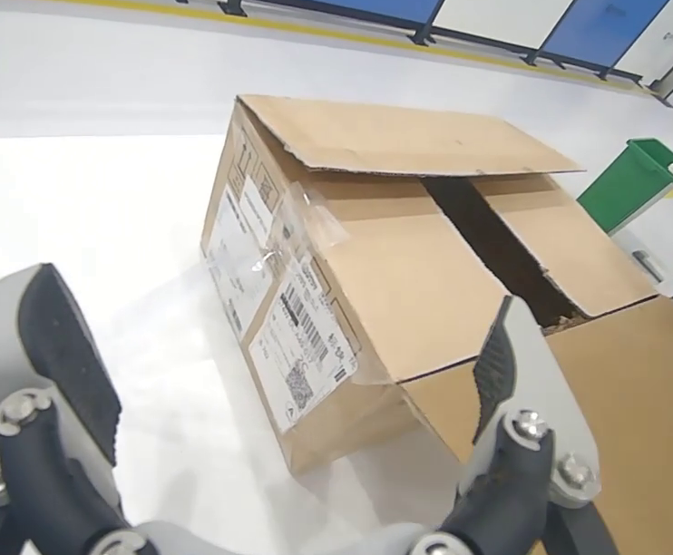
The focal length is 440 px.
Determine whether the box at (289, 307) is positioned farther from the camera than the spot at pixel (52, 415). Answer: yes
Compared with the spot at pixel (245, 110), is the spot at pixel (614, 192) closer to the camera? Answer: no
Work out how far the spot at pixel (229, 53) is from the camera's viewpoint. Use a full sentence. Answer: The spot at pixel (229, 53) has a depth from the camera of 208.6 cm.
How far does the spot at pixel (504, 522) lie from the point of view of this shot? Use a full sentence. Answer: The spot at pixel (504, 522) lies at roughly 7.1 cm from the camera.
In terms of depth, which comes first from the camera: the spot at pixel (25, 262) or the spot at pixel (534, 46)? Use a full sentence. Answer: Between the spot at pixel (25, 262) and the spot at pixel (534, 46), the lens is nearest to the spot at pixel (25, 262).
